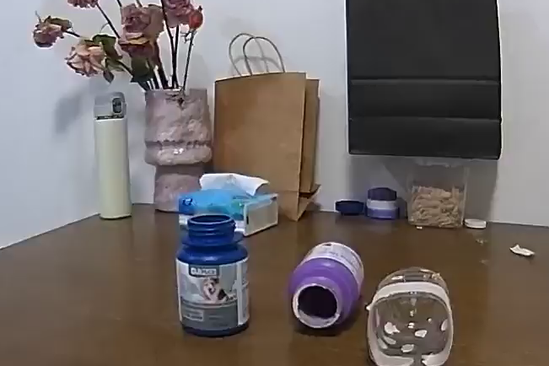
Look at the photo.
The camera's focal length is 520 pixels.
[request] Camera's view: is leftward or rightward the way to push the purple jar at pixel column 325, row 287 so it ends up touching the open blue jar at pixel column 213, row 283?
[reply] leftward
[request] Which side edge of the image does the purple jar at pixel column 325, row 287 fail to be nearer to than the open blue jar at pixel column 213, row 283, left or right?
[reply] left
